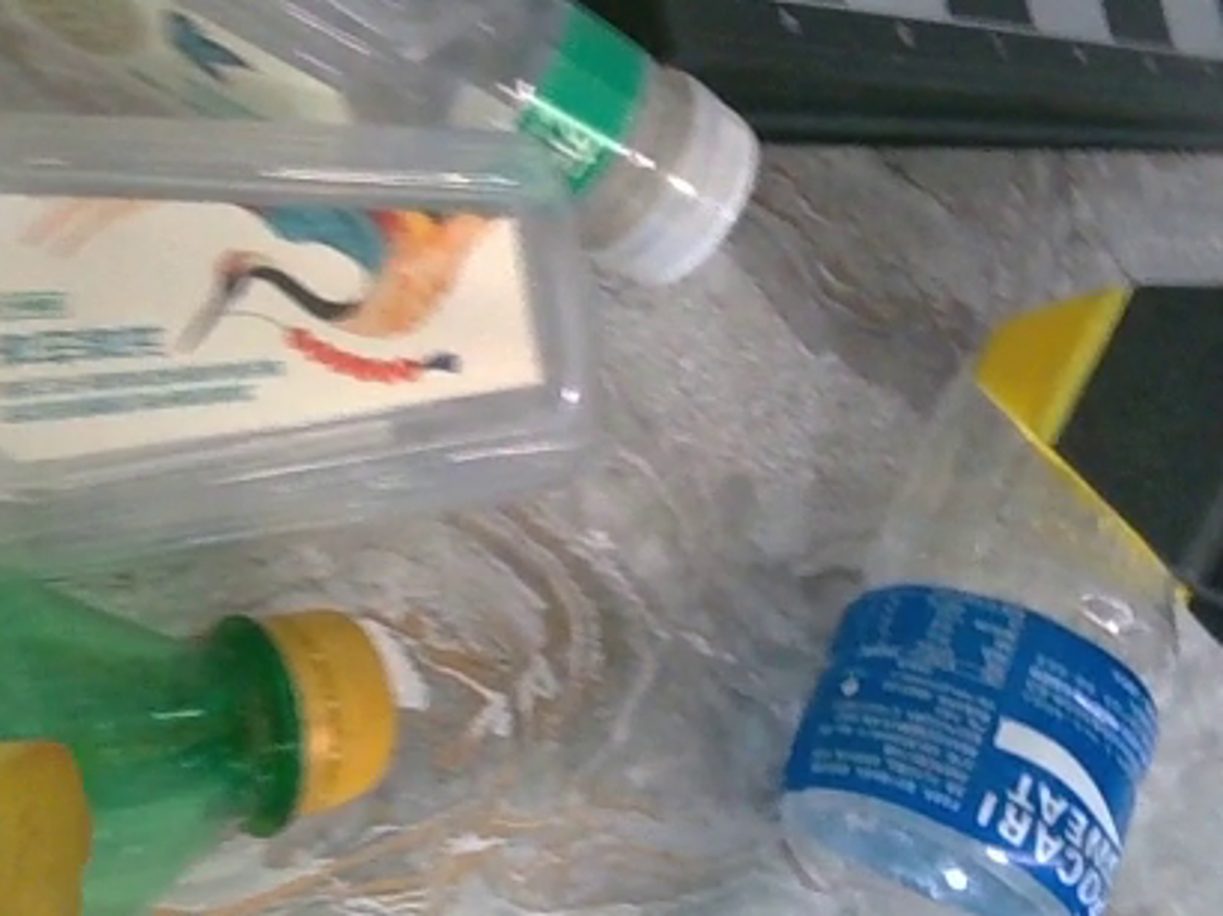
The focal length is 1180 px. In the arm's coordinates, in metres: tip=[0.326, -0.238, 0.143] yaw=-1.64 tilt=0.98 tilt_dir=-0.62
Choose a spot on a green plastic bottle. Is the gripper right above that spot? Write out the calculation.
Green plastic bottle: at (252, 726)
Spot straight below the gripper: (257, 789)
Offset right in the picture ≈ -0.002 m
Offset up in the picture ≈ 0.008 m
Picture right, in the arm's axes = (cos(yaw), sin(yaw)) = (cos(-1.64), sin(-1.64)) = (-0.069, -0.998)
Picture up, in the arm's axes = (-sin(yaw), cos(yaw)) = (0.998, -0.069)
Move = offset right × picture right + offset up × picture up = -0.002 × (-0.069, -0.998) + 0.008 × (0.998, -0.069) = (0.008, 0.001) m
Target = tip + move = (0.326, -0.238) + (0.008, 0.001) = (0.334, -0.237) m
Length of the move = √(0.008² + 0.001²) = 0.008 m
Lined up (within 0.02 m)? 0.008 < 0.02, so yes
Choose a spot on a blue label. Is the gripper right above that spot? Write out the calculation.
Blue label: at (961, 711)
Spot straight below the gripper: (257, 789)
Offset right in the picture ≈ 0.117 m
Offset up in the picture ≈ 0.013 m
Picture right, in the arm's axes = (cos(yaw), sin(yaw)) = (cos(-1.64), sin(-1.64)) = (-0.069, -0.998)
Picture up, in the arm's axes = (-sin(yaw), cos(yaw)) = (0.998, -0.069)
Move = offset right × picture right + offset up × picture up = 0.117 × (-0.069, -0.998) + 0.013 × (0.998, -0.069) = (0.005, -0.118) m
Target = tip + move = (0.326, -0.238) + (0.005, -0.118) = (0.331, -0.356) m
Length of the move = √(0.005² + (-0.118)²) = 0.118 m
Lined up (within 0.02 m)? 0.118 ≥ 0.02, so no
